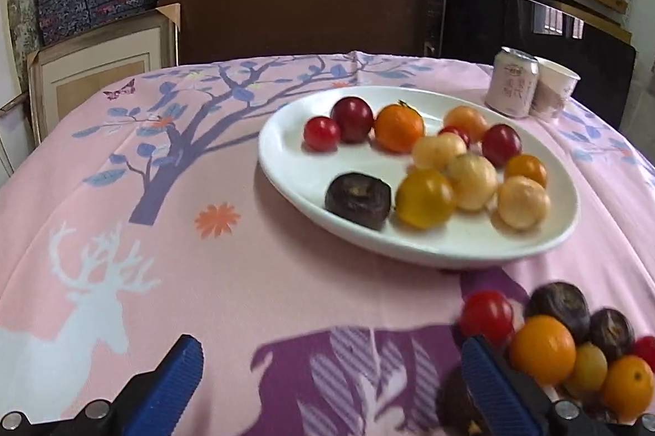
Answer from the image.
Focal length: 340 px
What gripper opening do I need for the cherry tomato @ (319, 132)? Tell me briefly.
The breadth of the cherry tomato @ (319, 132) is about 0.030 m.
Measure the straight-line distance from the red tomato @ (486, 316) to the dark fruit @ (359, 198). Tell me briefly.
The red tomato @ (486, 316) and the dark fruit @ (359, 198) sit about 0.097 m from each other.
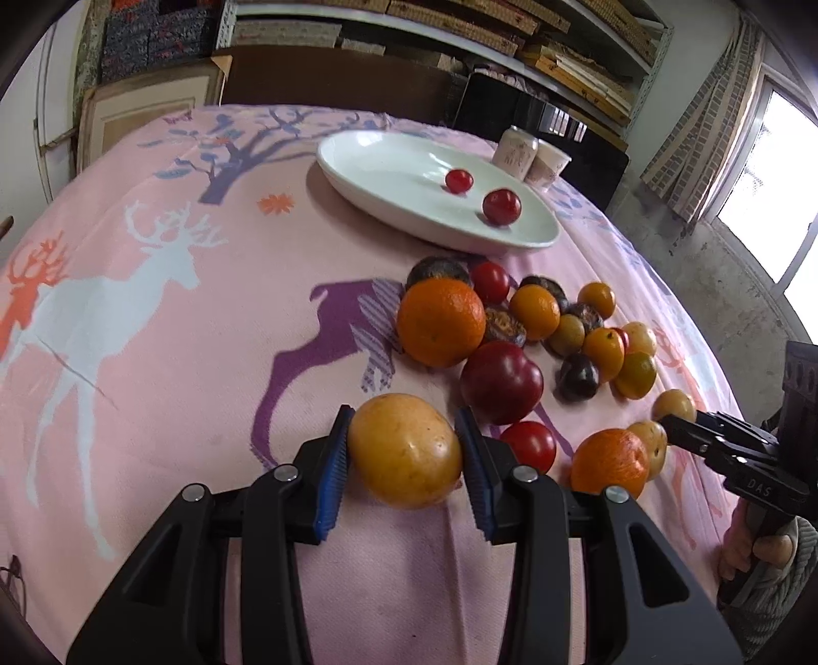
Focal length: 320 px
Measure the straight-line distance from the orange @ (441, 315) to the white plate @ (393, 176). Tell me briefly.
The orange @ (441, 315) and the white plate @ (393, 176) sit about 0.233 m from each other.
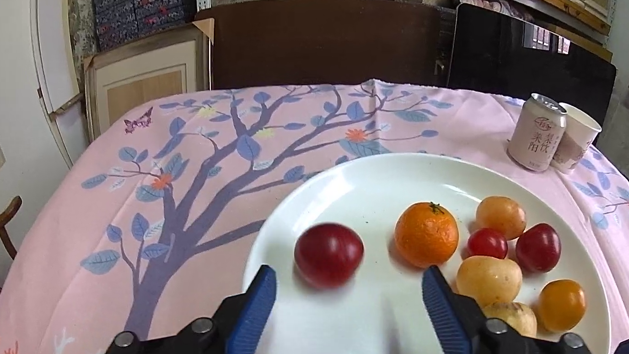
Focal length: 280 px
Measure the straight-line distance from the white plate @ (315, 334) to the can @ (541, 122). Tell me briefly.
The white plate @ (315, 334) and the can @ (541, 122) sit about 0.328 m from each other.
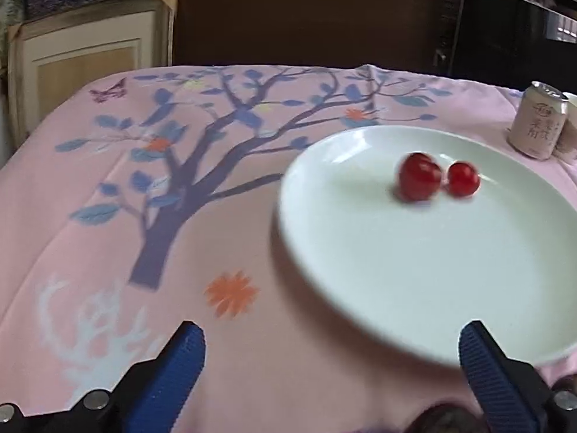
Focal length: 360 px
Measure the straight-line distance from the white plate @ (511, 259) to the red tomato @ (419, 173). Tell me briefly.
The white plate @ (511, 259) and the red tomato @ (419, 173) sit about 0.101 m from each other.
